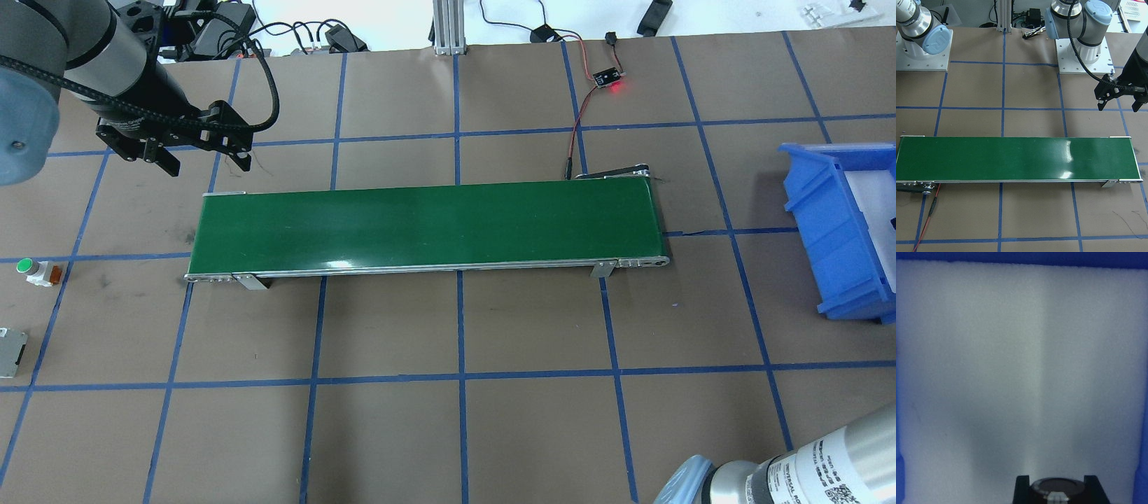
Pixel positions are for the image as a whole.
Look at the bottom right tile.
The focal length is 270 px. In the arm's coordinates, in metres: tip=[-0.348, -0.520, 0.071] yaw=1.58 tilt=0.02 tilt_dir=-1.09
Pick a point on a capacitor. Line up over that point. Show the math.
Capacitor: pixel (1057, 502)
Where the gripper would land: (1056, 492)
Gap right in the picture ≈ -0.002 m
Gap up in the picture ≈ 0.013 m (measured parallel to the ground, though from here the point appears below the landing spot)
Picture right, in the arm's axes = (cos(yaw), sin(yaw)) = (cos(1.58), sin(1.58)) = (-0.009, 1.000)
Picture up, in the arm's axes = (-sin(yaw), cos(yaw)) = (-1.000, -0.009)
Move = gap right × picture right + gap up × picture up = -0.002 × (-0.009, 1.000) + 0.013 × (-1.000, -0.009) = (-0.013, -0.002) m
Target = tip + move = (-0.348, -0.520) + (-0.013, -0.002) = (-0.361, -0.522) m
Distance to move = √((-0.013)² + (-0.002)²) = 0.013 m
Lined up already (within 0.02 m)? 0.013 < 0.02, so yes
